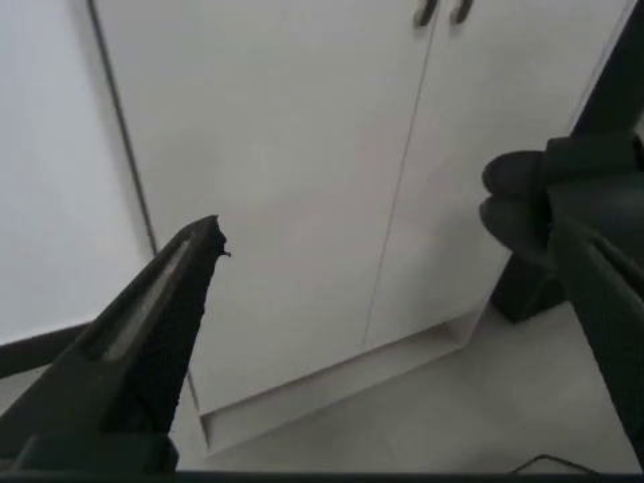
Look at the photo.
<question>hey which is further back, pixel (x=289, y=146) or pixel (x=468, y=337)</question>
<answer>Pixel (x=468, y=337)</answer>
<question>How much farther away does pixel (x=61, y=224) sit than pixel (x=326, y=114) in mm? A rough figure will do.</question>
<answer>261 millimetres</answer>
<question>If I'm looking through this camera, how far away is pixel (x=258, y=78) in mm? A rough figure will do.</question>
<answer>346 millimetres</answer>
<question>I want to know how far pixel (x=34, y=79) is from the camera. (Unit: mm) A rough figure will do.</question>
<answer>540 millimetres</answer>
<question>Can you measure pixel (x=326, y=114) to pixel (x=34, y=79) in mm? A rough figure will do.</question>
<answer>381 millimetres</answer>
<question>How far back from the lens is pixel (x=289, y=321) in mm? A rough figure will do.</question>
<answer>581 millimetres</answer>
